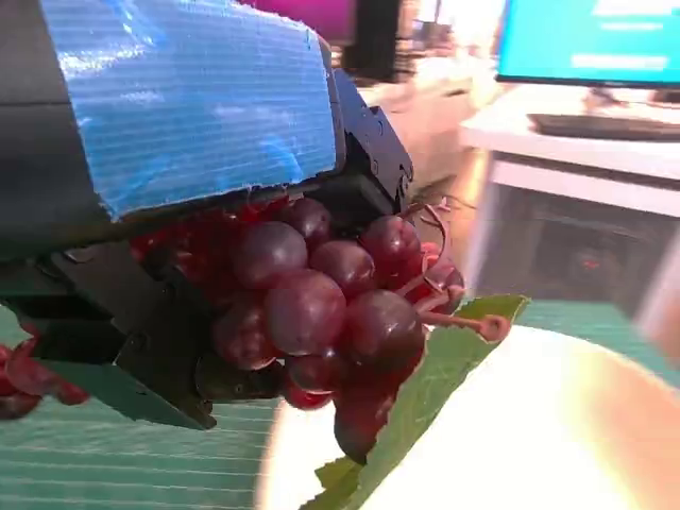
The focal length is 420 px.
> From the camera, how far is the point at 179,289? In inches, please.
3.3
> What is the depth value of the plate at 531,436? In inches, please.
10.9
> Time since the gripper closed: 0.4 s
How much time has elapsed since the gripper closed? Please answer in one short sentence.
The gripper closed 0.4 s ago.
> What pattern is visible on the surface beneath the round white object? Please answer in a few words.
Thin horizontal lines.
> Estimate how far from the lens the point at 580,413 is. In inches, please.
11.1
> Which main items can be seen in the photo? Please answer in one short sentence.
The photo shows a gripper, grapes, a leaf, a round white object, a keyboard and a monitor.
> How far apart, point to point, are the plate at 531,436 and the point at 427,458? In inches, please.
3.0
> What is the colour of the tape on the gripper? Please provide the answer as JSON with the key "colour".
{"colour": "blue"}
